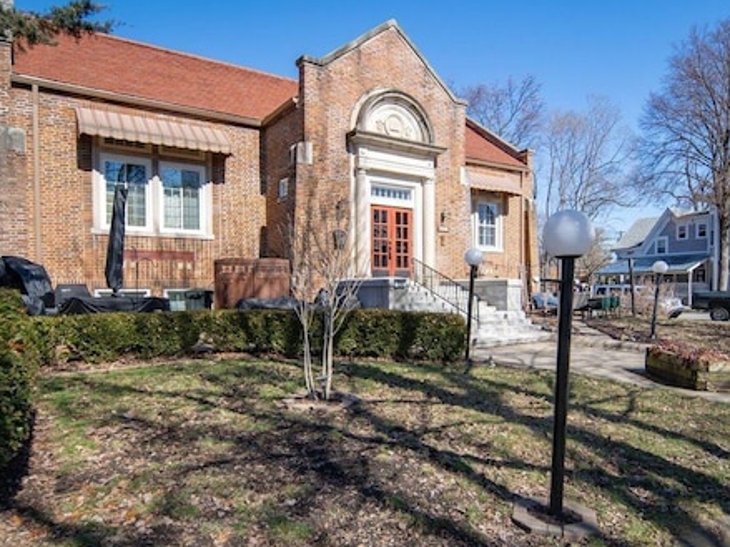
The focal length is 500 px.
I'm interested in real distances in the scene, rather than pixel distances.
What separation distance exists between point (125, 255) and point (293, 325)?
660 centimetres

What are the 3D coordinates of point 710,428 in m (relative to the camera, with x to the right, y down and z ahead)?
(3.65, 1.62, 5.53)

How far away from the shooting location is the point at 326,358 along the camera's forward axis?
593 cm

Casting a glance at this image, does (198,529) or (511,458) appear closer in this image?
(198,529)

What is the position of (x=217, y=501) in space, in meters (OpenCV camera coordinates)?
(-1.00, 1.53, 3.41)

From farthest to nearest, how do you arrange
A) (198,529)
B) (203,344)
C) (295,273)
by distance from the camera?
(203,344) > (295,273) > (198,529)

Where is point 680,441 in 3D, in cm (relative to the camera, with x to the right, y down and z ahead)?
(305, 162, 506)

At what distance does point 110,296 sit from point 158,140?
419cm

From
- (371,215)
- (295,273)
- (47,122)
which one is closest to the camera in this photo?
(295,273)

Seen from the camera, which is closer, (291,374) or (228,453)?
(228,453)

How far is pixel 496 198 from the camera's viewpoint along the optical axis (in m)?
19.5

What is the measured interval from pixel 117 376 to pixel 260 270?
5977 millimetres

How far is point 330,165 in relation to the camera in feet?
45.1

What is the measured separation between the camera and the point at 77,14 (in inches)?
240

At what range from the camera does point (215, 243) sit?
14.1 m

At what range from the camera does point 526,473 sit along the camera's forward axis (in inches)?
162

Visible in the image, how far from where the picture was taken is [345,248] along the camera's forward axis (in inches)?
251

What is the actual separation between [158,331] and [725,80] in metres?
30.5

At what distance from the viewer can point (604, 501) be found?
3.72 metres

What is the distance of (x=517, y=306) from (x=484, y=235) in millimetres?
6451

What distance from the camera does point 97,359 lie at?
24.8 ft

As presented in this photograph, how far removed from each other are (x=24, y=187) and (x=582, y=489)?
12616mm

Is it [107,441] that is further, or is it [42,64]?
[42,64]
